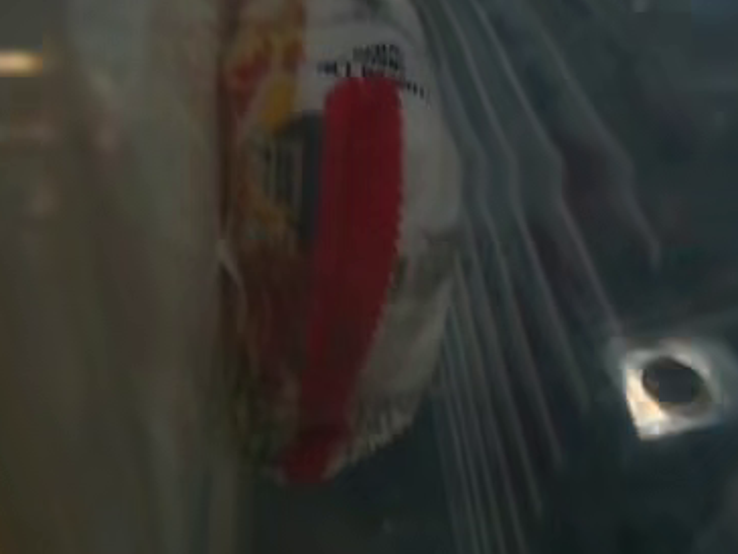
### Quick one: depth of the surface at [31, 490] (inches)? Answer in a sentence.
Measured from the camera, the surface at [31, 490] is 4.5 inches away.

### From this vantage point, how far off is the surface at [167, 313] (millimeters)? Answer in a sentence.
In camera coordinates, the surface at [167, 313] has a depth of 124 millimeters.

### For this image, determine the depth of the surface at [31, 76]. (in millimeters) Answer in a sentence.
From the viewpoint of this photo, the surface at [31, 76] is 143 millimeters away.

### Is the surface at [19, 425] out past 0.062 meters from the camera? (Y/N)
Y

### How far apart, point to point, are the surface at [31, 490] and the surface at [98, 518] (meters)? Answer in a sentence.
The distance of the surface at [31, 490] from the surface at [98, 518] is about 0.013 meters.

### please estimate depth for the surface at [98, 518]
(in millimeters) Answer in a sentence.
From the viewpoint of this photo, the surface at [98, 518] is 124 millimeters away.

